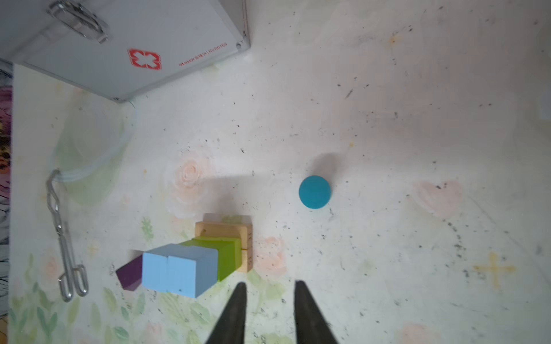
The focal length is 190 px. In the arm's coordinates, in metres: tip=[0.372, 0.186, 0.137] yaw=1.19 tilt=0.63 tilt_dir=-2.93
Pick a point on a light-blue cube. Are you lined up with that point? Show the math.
Light-blue cube: pixel (192, 263)
Spot straight below the gripper: (311, 236)
Error right in the picture ≈ -0.079 m
Error up in the picture ≈ -0.007 m
Picture right, in the arm's axes = (cos(yaw), sin(yaw)) = (cos(1.19), sin(1.19)) = (0.372, 0.928)
Picture up, in the arm's axes = (-sin(yaw), cos(yaw)) = (-0.928, 0.372)
Move = error right × picture right + error up × picture up = -0.079 × (0.372, 0.928) + (-0.007) × (-0.928, 0.372) = (-0.023, -0.076) m
Target = tip + move = (0.372, 0.186) + (-0.023, -0.076) = (0.349, 0.110) m
Distance to move = √((-0.023)² + (-0.076)²) = 0.079 m
Lined up (within 0.02 m)? 0.079 ≥ 0.02, so no
